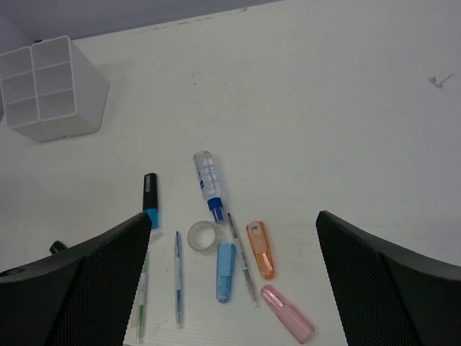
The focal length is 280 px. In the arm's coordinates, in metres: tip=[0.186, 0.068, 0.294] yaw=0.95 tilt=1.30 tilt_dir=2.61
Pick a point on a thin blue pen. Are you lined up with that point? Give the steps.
Thin blue pen: at (178, 269)
Spot straight below the gripper: (295, 266)
Error right in the image ≈ -0.186 m
Error up in the image ≈ 0.000 m
Image right, in the arm's axes = (cos(yaw), sin(yaw)) = (cos(0.95), sin(0.95)) = (0.582, 0.813)
Image up, in the arm's axes = (-sin(yaw), cos(yaw)) = (-0.813, 0.582)
Move = error right · image right + error up · image up = -0.186 · (0.582, 0.813) + 0.000 · (-0.813, 0.582) = (-0.108, -0.151) m
Goal = tip + move = (0.186, 0.068) + (-0.108, -0.151) = (0.078, -0.083) m
Distance to move = √((-0.108)² + (-0.151)²) = 0.186 m
Lined up (within 0.02 m)? 0.186 ≥ 0.02, so no
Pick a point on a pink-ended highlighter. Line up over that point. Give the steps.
Pink-ended highlighter: at (300, 327)
Spot straight below the gripper: (295, 266)
Error right in the image ≈ 0.001 m
Error up in the image ≈ -0.077 m
Image right, in the arm's axes = (cos(yaw), sin(yaw)) = (cos(0.95), sin(0.95)) = (0.582, 0.813)
Image up, in the arm's axes = (-sin(yaw), cos(yaw)) = (-0.813, 0.582)
Move = error right · image right + error up · image up = 0.001 · (0.582, 0.813) + (-0.077) · (-0.813, 0.582) = (0.063, -0.044) m
Goal = tip + move = (0.186, 0.068) + (0.063, -0.044) = (0.249, 0.024) m
Distance to move = √(0.063² + (-0.044)²) = 0.077 m
Lined up to begin with (within 0.02 m)? 0.077 ≥ 0.02, so no
